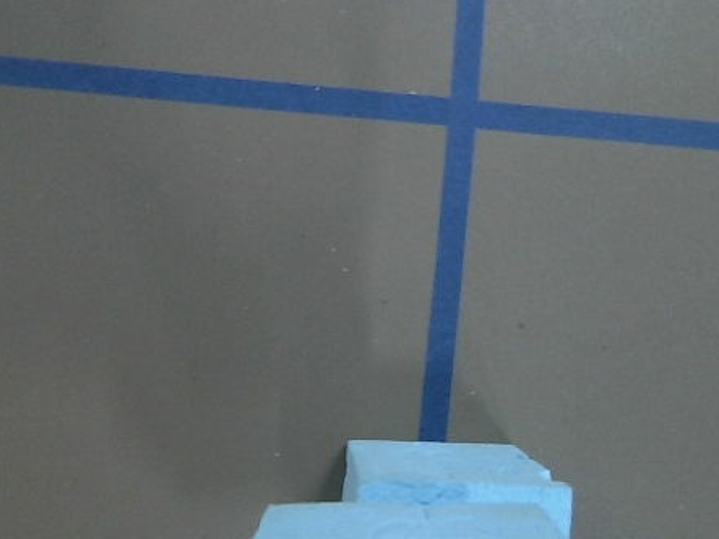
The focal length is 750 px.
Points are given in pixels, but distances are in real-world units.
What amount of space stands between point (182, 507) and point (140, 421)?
0.033 m

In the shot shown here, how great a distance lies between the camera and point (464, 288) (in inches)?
10.49

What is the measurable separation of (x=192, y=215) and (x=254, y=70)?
55mm

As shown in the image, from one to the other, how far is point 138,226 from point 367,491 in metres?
0.125

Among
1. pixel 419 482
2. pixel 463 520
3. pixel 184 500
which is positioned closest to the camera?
pixel 463 520

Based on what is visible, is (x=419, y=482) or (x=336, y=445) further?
(x=336, y=445)

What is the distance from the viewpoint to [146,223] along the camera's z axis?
0.865 feet

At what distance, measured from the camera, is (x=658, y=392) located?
0.876 ft

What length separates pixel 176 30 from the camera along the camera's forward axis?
10.53 inches

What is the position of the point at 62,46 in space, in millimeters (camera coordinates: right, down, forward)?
(-104, -78, 266)

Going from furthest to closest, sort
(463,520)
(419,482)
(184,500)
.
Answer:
(184,500), (419,482), (463,520)

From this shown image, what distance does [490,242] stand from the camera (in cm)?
26.8

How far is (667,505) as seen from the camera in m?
0.265

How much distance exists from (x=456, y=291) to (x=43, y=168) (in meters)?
0.151

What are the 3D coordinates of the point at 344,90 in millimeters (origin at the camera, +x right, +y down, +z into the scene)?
(-5, -63, 268)

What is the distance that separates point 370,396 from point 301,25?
0.438ft

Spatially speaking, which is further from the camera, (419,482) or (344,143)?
(344,143)

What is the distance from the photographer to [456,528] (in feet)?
0.497

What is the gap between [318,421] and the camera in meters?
0.262

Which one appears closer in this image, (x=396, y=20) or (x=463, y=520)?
(x=463, y=520)

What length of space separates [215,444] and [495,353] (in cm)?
10.4

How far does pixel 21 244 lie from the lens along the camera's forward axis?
26.2 centimetres

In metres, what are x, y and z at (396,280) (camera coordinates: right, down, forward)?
(0.013, 0.004, 0.266)
